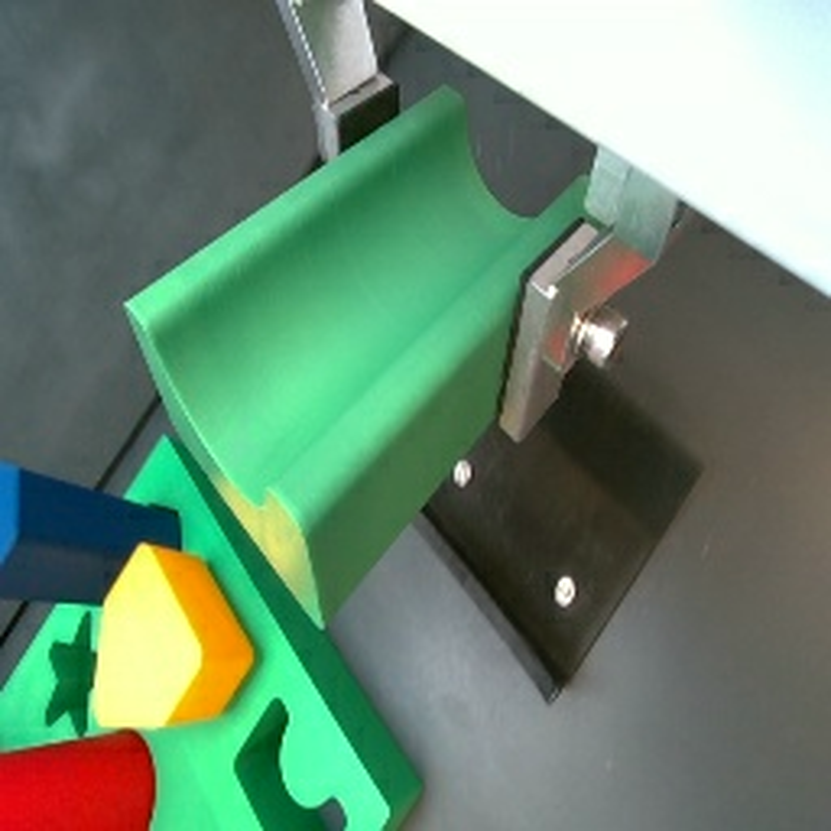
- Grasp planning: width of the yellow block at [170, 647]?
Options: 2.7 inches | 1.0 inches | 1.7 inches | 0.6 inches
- 2.7 inches
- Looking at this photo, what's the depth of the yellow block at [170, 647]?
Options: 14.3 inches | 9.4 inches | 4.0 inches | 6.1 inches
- 9.4 inches
